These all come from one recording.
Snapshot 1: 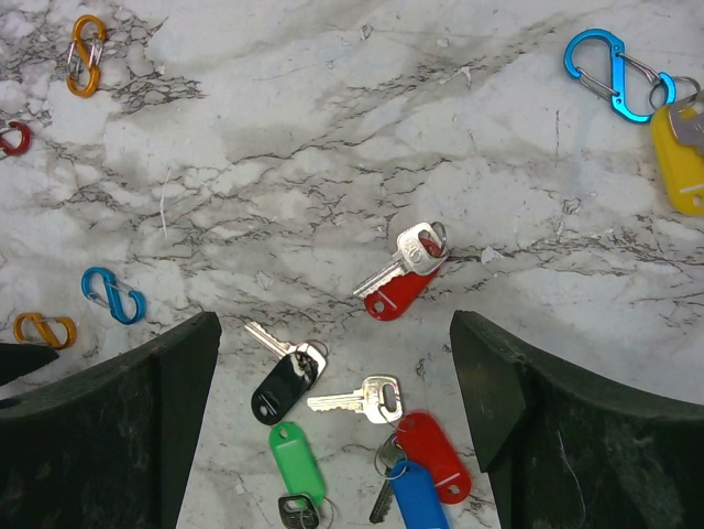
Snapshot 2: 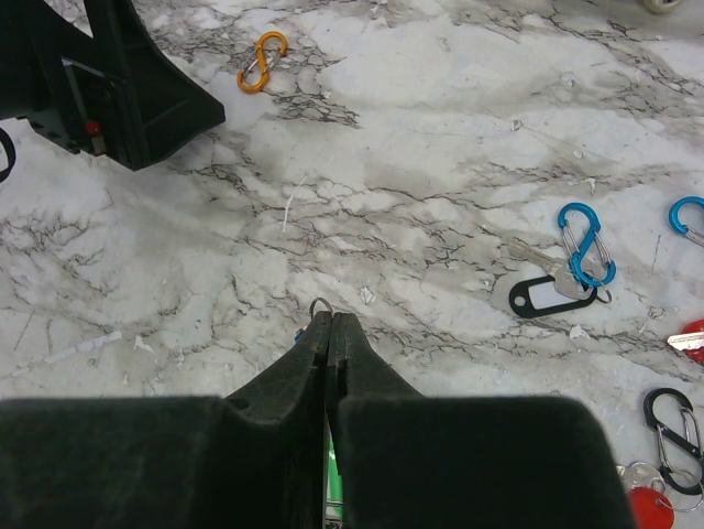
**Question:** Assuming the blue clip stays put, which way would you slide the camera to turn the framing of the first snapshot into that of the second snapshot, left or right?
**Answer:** left

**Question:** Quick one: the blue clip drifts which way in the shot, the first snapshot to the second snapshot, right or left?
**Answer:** right

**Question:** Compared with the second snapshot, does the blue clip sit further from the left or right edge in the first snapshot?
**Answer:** right

